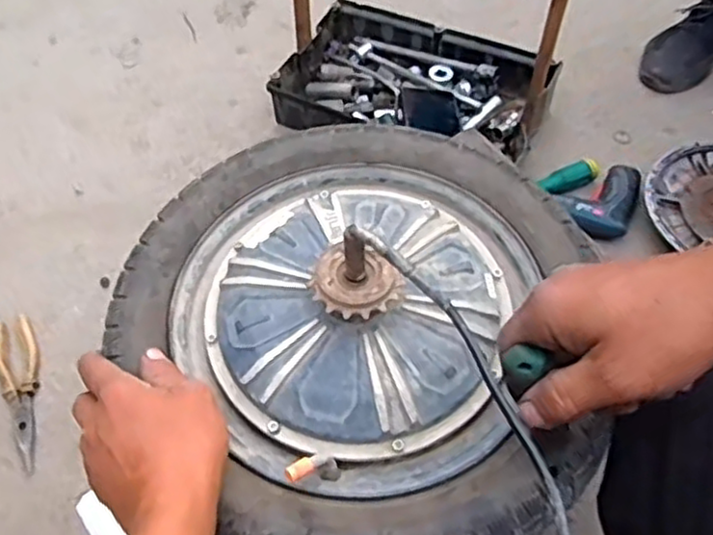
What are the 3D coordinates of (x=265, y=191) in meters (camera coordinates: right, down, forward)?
(-0.076, -0.063, 0.582)

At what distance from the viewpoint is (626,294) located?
14.33 inches

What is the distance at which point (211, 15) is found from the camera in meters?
1.200

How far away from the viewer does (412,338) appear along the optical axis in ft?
1.606

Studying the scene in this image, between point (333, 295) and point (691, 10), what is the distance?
2.937 ft

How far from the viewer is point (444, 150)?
1.945ft

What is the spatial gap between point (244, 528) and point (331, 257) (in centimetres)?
18.0

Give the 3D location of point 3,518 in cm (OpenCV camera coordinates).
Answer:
(-38.1, 26.9, 75.9)

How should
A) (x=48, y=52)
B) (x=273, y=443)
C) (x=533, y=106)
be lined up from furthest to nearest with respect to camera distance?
(x=48, y=52) → (x=533, y=106) → (x=273, y=443)

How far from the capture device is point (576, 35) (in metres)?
1.137

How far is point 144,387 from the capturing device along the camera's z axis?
1.429 ft

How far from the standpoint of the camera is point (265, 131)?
1068 millimetres

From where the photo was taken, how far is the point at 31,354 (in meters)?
0.851

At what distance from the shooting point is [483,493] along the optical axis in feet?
1.443

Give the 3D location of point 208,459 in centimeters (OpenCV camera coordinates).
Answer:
(-8.6, 11.1, 41.3)

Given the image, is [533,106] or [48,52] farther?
[48,52]

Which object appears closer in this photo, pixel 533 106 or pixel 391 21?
pixel 533 106

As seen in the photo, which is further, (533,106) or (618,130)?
(618,130)

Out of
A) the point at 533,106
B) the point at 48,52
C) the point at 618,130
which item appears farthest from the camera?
the point at 48,52

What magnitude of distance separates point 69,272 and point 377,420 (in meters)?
0.607

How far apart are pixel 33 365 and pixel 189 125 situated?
1.387 feet

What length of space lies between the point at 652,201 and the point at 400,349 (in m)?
0.574

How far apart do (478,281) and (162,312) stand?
229 mm
